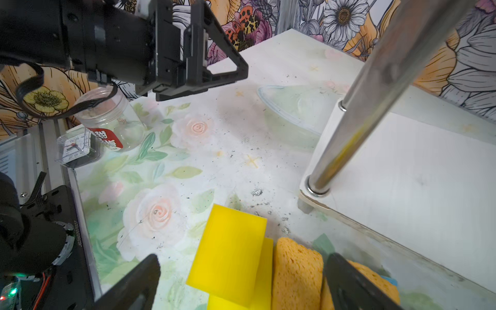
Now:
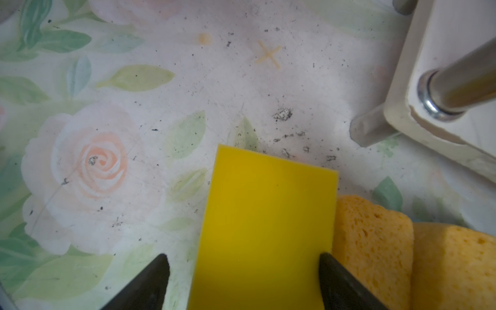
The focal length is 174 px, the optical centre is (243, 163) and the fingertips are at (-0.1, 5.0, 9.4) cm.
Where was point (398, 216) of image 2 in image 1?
[313, 252]
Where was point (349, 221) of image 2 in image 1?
[282, 252]
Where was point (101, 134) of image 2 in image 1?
[162, 199]
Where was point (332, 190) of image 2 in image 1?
[263, 229]
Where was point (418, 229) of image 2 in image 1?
[325, 261]
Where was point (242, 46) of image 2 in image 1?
[238, 157]
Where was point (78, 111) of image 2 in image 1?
[154, 187]
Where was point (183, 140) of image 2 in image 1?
[201, 203]
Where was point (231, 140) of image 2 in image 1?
[226, 205]
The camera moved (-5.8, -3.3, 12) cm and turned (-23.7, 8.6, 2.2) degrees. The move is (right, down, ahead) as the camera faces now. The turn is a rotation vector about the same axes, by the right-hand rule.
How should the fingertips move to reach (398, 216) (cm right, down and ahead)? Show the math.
In image 1: (313, 252)
Lens distortion: small
Corrected for the turn = (313, 252) rotated by (23.7, -8.6, -2.2) degrees = (280, 169)
Shift in x = 280 - 398 = -118 px
Pixels from centre = 280 - 243 = 37 px
Depth = (focal length × move right - pixels from centre × move ahead) / shift = (174 × (-5.8) - 37 × 12) / (-118) = (-1009.2 - 444) / (-118) = -1453.2 / (-118) = 12.3 cm
Right of the camera ≈ 11.1 cm
Down from the camera ≈ 3.4 cm
Offset = (right, down, depth) - fingertips = (11.1, 3.4, 12.3) - (-0.1, 5.0, 9.4) = (11.2, -1.6, 2.9) cm
Would closing now pinch that exact spot? no
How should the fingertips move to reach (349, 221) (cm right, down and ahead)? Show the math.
In image 1: (282, 252)
Lens distortion: small
Corrected for the turn = (282, 252) rotated by (23.7, -8.6, -2.2) degrees = (254, 171)
Shift in x = 254 - 349 = -95 px
Pixels from centre = 254 - 243 = 11 px
Depth = (focal length × move right - pixels from centre × move ahead) / shift = (174 × (-5.8) - 11 × 12) / (-95) = (-1009.2 - 132) / (-95) = -1141.2 / (-95) = 12.0 cm
Right of the camera ≈ 7.4 cm
Down from the camera ≈ 3.7 cm
Offset = (right, down, depth) - fingertips = (7.4, 3.7, 12.0) - (-0.1, 5.0, 9.4) = (7.5, -1.3, 2.6) cm
Would closing now pinch that exact spot? no
